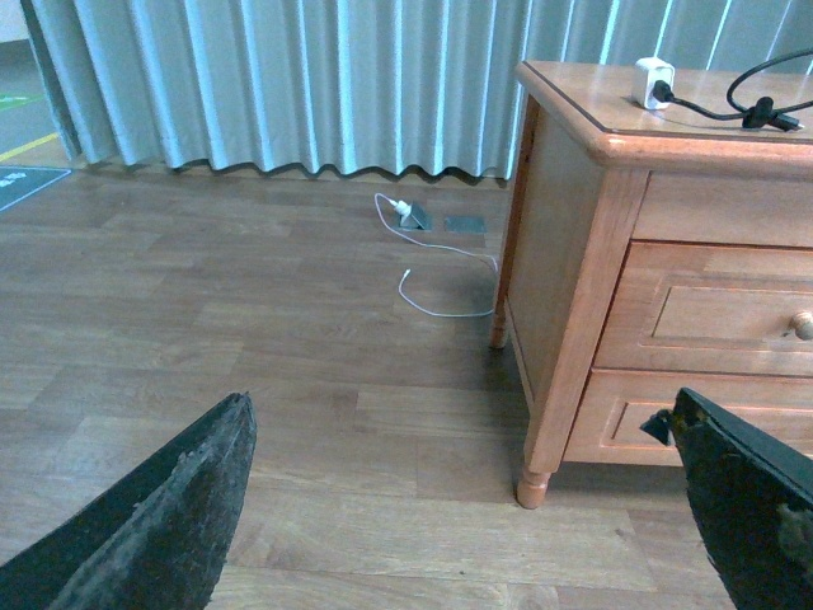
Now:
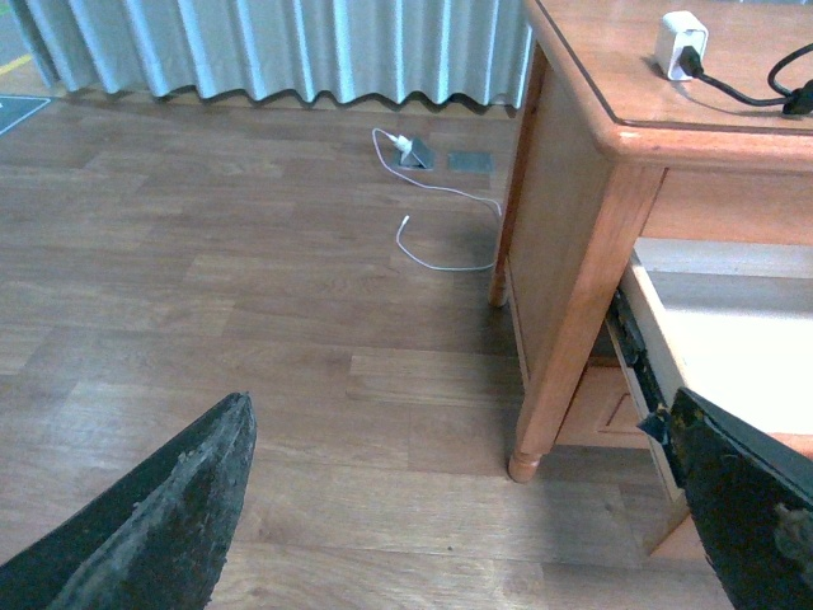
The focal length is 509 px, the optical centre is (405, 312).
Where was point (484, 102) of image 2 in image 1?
[476, 174]
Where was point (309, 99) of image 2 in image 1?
[314, 171]
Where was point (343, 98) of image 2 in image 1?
[346, 170]
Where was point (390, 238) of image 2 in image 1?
[393, 288]
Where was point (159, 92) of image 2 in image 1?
[174, 164]
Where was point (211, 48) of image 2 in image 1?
[225, 125]
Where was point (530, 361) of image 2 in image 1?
[534, 381]
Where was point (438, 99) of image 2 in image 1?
[434, 172]
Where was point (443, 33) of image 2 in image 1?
[439, 113]
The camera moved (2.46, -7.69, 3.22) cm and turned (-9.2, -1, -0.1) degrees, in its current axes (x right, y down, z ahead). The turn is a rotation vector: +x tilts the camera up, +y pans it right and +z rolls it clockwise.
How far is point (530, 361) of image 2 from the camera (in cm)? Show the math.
Match in image 1: (534, 381)
Lens distortion: small
Without the rotation = (534, 381) rotated by (9.2, 1, 0.1) degrees = (542, 299)
Disparity in y = 299 - 361 = -62 px
Pixels from centre = 299 - 312 = -13 px
Depth = (focal length * move down - pixels from centre * move ahead) / disparity = (509 * (-7.69) - (-13) * 3.22) / (-62) = (-3914.21 - (-41.86)) / (-62) = -3872.35 / (-62) = 62.5 cm
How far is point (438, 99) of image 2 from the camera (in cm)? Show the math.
Match in image 1: (434, 172)
Lens distortion: small
Without the rotation = (434, 172) rotated by (9.2, 1, 0.1) degrees = (445, 79)
Disparity in y = 79 - 99 = -20 px
Pixels from centre = 79 - 312 = -233 px
Depth = (focal length * move down - pixels from centre * move ahead) / disparity = (509 * (-7.69) - (-233) * 3.22) / (-20) = (-3914.21 - (-750.26)) / (-20) = -3163.95 / (-20) = 158.2 cm
